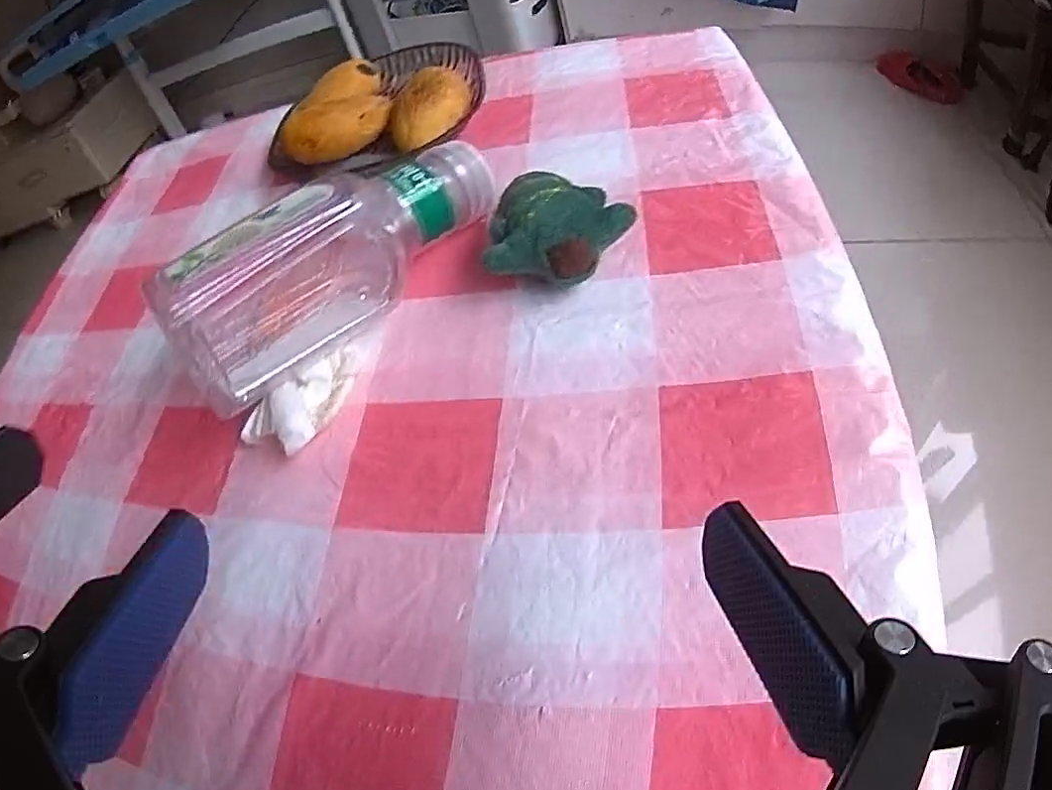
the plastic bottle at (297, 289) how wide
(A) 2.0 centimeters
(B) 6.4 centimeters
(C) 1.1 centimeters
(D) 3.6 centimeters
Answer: (B)
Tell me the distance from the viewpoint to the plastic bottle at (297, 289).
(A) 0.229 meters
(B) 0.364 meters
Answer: (A)
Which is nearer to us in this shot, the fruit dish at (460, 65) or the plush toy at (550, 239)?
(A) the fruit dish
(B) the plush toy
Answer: (B)
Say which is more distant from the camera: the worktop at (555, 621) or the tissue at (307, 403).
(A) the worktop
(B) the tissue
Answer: (B)
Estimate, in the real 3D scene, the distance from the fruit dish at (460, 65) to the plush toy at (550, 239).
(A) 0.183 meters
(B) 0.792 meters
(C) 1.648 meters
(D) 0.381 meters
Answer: (A)
